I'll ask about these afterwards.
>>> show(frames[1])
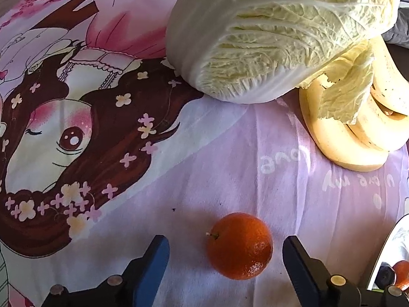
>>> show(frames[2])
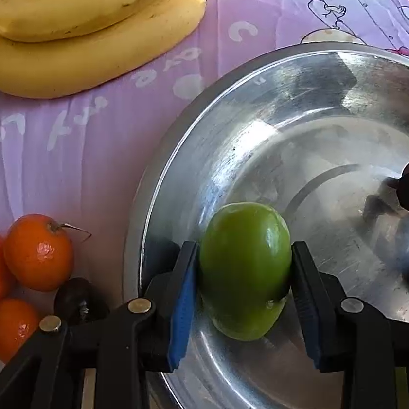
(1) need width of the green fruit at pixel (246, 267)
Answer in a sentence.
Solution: The green fruit at pixel (246, 267) has a width of 1.3 inches.
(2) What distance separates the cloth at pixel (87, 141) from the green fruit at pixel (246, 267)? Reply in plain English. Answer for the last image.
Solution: Straight-line distance, the cloth at pixel (87, 141) to the green fruit at pixel (246, 267): 4.4 inches.
